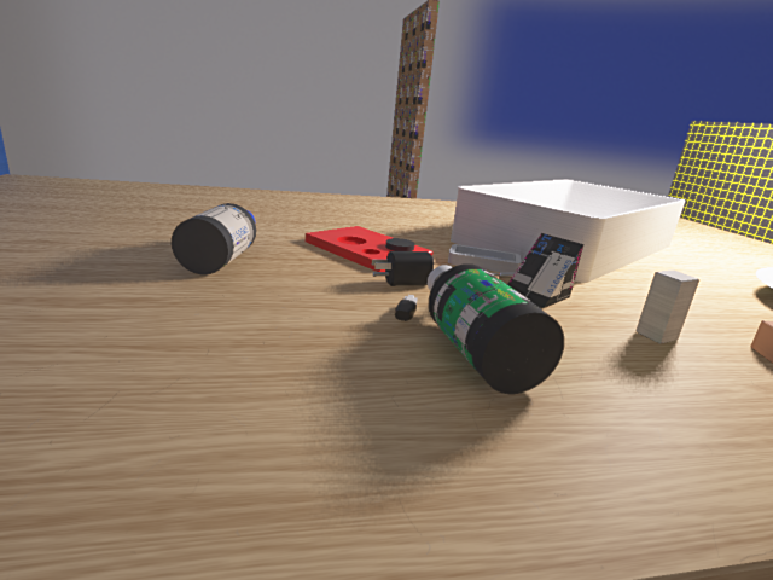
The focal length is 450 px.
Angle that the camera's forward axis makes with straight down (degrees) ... 69
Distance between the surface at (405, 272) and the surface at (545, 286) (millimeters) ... 147
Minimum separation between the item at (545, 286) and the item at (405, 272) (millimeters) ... 79
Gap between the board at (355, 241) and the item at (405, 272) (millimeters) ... 22
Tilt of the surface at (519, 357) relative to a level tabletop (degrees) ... 90
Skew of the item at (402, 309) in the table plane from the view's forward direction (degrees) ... 12
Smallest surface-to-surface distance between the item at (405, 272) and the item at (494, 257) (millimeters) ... 80
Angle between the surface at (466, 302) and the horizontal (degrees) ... 51
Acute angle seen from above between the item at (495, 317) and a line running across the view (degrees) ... 74
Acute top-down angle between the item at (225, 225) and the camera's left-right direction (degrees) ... 86
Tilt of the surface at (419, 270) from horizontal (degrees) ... 88
